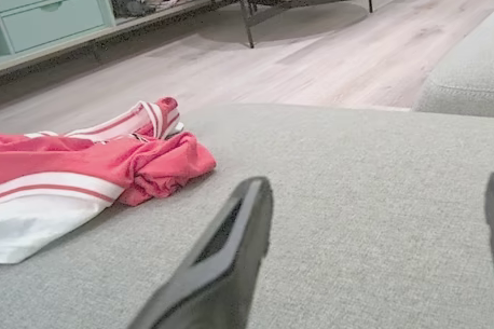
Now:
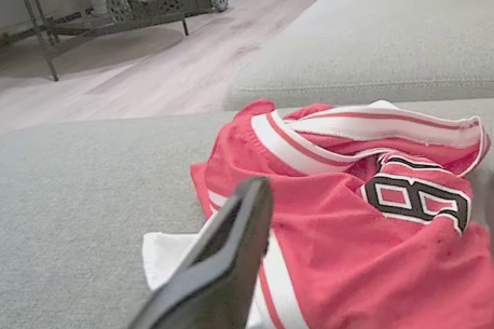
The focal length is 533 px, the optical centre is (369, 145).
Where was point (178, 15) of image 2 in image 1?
out of view
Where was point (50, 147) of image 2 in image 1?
[257, 133]
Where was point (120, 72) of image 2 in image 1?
[307, 45]
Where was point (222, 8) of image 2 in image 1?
out of view
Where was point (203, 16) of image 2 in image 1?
out of view
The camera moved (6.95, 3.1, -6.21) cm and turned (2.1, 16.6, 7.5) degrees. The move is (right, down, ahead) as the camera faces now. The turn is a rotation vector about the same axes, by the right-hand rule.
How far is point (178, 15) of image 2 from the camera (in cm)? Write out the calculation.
Same point in image 1: out of view, so can't triangulate
Depth ≈ 291.6 cm
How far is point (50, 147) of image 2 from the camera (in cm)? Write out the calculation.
Same point in image 1: (257, 133)
Lens distortion: small
Corrected for the turn = (257, 133) rotated by (-2.1, -16.6, -7.5) degrees = (81, 180)
Disparity in y = 180 - 147 = 33 px
Pixels from centre = 180 - 145 = 35 px
Depth = (focal length · move down - pixels from centre · move ahead) / disparity = (533 · 3.1 - 35 · (-6.21)) / 33 = (1652.3 - (-217.35)) / 33 = 1869.65 / 33 = 56.7 cm
